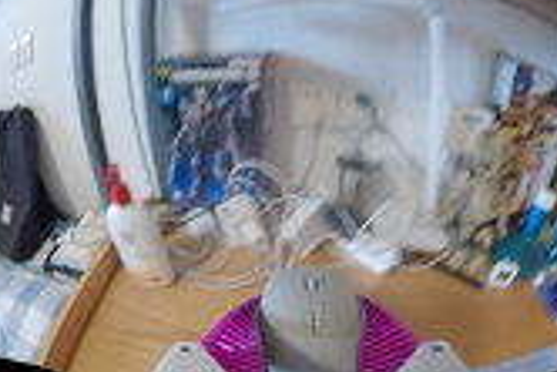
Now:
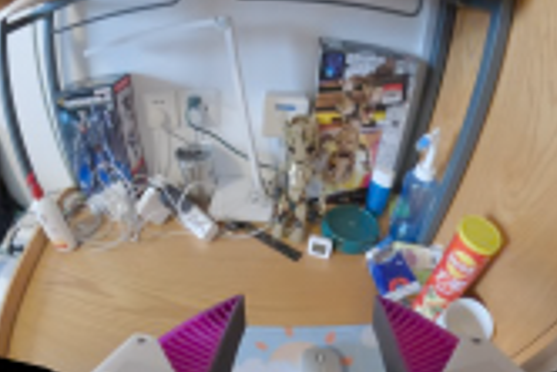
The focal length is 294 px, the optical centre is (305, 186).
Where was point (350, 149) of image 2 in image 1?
[520, 169]
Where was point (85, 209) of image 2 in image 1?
[181, 228]
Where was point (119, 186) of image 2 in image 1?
[243, 199]
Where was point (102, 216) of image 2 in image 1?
[211, 240]
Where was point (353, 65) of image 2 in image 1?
[537, 82]
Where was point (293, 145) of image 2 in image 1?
[490, 161]
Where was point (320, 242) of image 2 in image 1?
[507, 269]
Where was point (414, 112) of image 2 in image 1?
out of view
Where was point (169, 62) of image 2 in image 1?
[335, 45]
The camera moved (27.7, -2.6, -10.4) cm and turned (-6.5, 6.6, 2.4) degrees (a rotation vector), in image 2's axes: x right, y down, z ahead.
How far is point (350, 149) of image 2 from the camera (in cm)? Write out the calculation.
Same point in image 1: (520, 169)
Lens distortion: too large to triangulate
Estimated depth ≈ 61.3 cm
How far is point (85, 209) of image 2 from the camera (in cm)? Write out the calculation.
Same point in image 1: (181, 228)
Lens distortion: too large to triangulate
Estimated depth ≈ 60.3 cm
